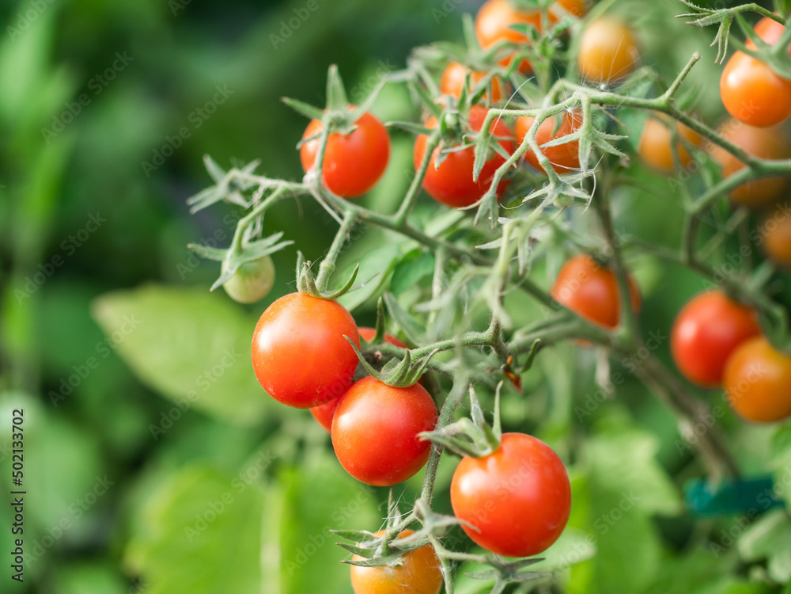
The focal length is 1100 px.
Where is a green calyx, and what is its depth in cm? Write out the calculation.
Position in the image: (471, 431)
Opposite edges: (442, 445), (499, 415)
Size in pixels = √((499 - 442)² + (445 - 415)²) = 64 px
Actual size ≈ 1.3 cm
Distance from the camera = focal length × actual size / size in pixels = 1100 × 1.3 / 64 = 22.3 cm
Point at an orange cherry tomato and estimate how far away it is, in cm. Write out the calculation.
Position in the image: (710, 336)
Opposite edges: (684, 376), (733, 301)
Size in pixels = √((733 - 684)² + (376 - 301)²) = 90 px
Actual size ≈ 2.8 cm
Distance from the camera = focal length × actual size / size in pixels = 1100 × 2.8 / 90 = 34.2 cm
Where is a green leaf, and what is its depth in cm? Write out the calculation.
Position in the image: (187, 348)
Opposite edges: (104, 295), (269, 404)
Size in pixels = √((269 - 104)² + (404 - 295)²) = 198 px
Actual size ≈ 7.2 cm
Distance from the camera = focal length × actual size / size in pixels = 1100 × 7.2 / 198 = 40.0 cm
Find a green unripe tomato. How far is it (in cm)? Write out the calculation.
Position in the image: (251, 280)
Opposite edges: (228, 295), (274, 265)
Size in pixels = √((274 - 228)² + (295 - 265)²) = 55 px
Actual size ≈ 1.3 cm
Distance from the camera = focal length × actual size / size in pixels = 1100 × 1.3 / 55 = 26.0 cm
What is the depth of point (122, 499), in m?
0.490
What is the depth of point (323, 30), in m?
0.485
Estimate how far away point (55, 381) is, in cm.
50.9
